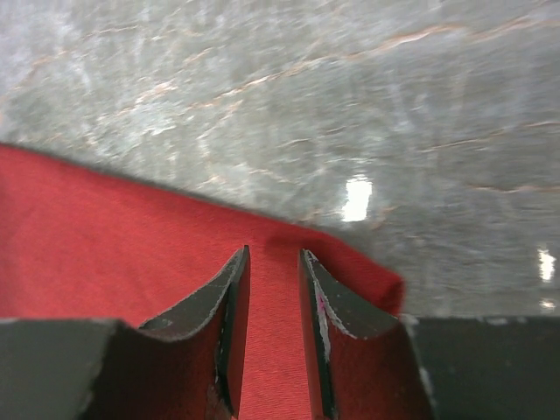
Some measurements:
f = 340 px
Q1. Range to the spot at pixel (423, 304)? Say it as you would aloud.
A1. Five inches.

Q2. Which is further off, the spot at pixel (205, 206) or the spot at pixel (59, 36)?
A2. The spot at pixel (59, 36).

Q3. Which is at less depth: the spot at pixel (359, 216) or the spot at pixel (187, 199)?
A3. The spot at pixel (359, 216).

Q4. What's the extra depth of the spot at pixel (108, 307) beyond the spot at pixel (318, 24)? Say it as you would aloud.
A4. Four inches.

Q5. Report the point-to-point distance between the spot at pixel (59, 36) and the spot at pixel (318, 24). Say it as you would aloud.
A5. Nine inches.

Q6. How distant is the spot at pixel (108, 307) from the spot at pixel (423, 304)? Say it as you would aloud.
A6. Nine inches.

